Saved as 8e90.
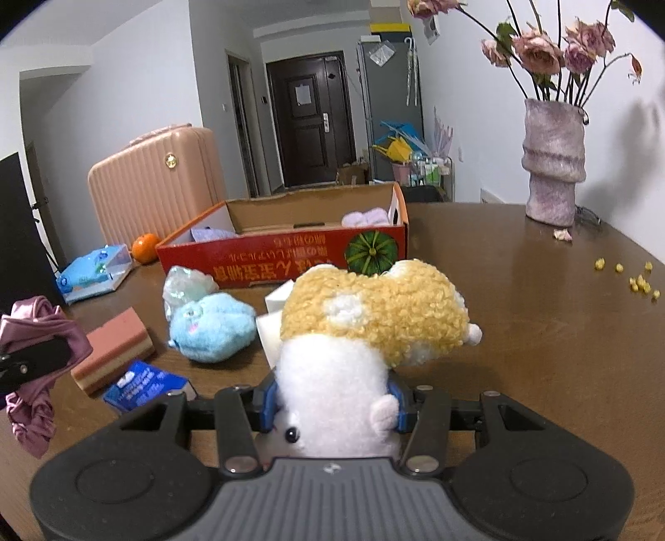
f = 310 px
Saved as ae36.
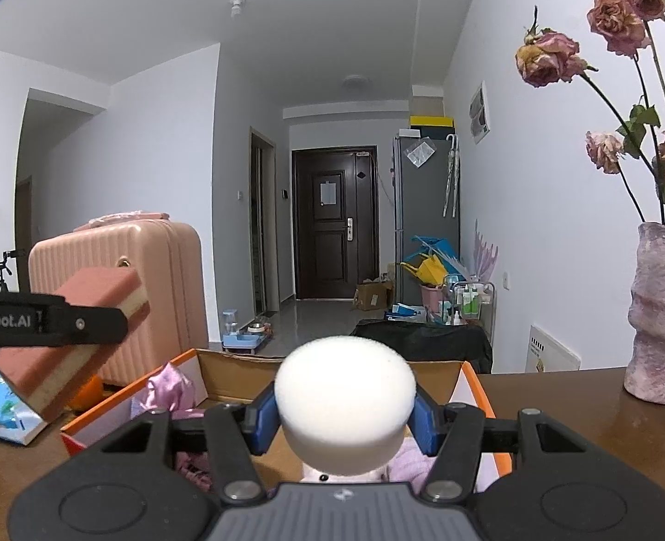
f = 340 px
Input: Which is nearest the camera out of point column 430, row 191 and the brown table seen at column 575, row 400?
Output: The brown table seen at column 575, row 400
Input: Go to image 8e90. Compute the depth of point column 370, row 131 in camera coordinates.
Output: 2.68 m
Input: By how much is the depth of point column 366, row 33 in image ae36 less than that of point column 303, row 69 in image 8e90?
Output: 1.24 m
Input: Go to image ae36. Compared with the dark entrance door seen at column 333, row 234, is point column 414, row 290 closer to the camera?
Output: Yes
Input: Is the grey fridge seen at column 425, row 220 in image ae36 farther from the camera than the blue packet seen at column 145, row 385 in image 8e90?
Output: Yes
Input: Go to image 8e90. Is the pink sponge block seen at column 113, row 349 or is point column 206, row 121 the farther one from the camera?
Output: Point column 206, row 121
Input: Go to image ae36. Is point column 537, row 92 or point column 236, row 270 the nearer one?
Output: Point column 537, row 92
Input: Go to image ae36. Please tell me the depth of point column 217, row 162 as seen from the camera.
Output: 2.68 m
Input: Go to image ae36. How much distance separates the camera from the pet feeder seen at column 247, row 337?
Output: 2.81 m
